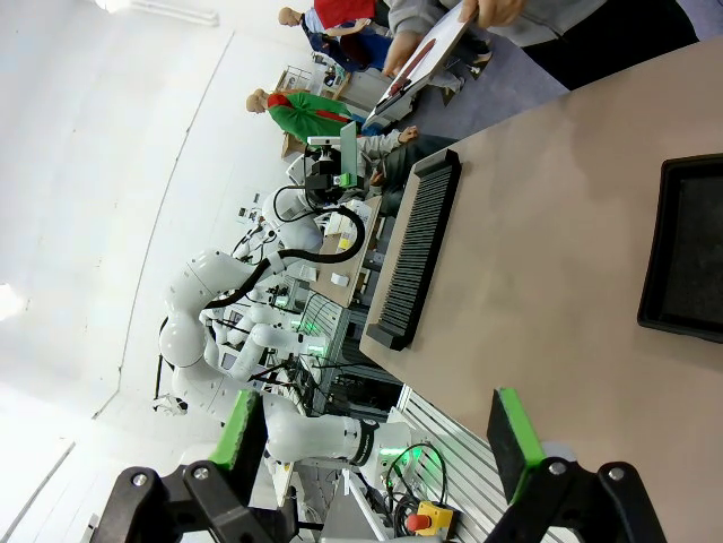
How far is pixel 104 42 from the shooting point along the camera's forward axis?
4.11 metres

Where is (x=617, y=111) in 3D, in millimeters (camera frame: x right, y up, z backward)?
(370, 247, -474)

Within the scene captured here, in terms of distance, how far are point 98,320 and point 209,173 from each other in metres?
2.45

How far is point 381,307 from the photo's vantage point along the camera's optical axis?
110.9 cm

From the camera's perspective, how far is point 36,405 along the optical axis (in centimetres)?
323.9

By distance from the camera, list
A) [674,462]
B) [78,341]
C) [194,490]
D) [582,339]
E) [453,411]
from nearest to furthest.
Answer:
[194,490]
[674,462]
[582,339]
[453,411]
[78,341]

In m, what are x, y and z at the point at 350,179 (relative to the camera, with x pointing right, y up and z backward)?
(-0.025, 0.214, -0.838)

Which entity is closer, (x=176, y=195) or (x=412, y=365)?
(x=412, y=365)

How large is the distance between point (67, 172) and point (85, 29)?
2123 mm

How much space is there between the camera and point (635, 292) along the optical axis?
398 millimetres

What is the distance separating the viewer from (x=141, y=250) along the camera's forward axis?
4719mm

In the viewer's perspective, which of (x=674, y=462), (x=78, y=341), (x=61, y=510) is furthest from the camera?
(x=78, y=341)

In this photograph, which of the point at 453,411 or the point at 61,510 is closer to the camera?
the point at 453,411

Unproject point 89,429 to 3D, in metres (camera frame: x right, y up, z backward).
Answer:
(-2.886, -1.563, -3.427)

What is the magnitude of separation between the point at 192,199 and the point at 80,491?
371.8cm

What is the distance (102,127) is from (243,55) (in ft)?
7.09

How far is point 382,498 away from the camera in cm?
104.3

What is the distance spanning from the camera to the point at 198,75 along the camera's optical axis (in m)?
4.72

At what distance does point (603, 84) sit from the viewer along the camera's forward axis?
506 millimetres

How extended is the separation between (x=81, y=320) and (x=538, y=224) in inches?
219.71

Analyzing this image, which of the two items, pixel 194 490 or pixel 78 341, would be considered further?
pixel 78 341

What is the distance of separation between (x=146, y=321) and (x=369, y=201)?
3979 mm

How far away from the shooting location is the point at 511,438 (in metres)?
0.11
